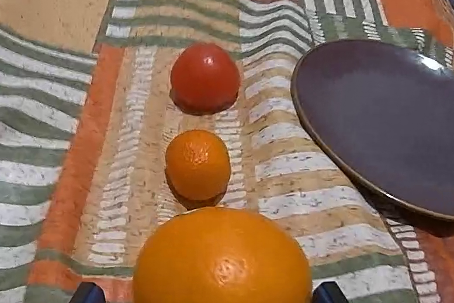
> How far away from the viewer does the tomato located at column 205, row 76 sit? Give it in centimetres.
22.7 cm.
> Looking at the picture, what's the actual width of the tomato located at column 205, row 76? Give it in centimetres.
4.9 cm.
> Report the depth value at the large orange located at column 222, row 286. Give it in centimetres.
10.5 cm.
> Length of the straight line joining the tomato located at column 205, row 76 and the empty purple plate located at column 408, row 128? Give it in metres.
0.152 m.
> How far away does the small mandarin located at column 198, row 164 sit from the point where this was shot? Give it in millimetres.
178 mm.
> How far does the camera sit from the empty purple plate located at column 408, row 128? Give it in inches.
9.1 in.
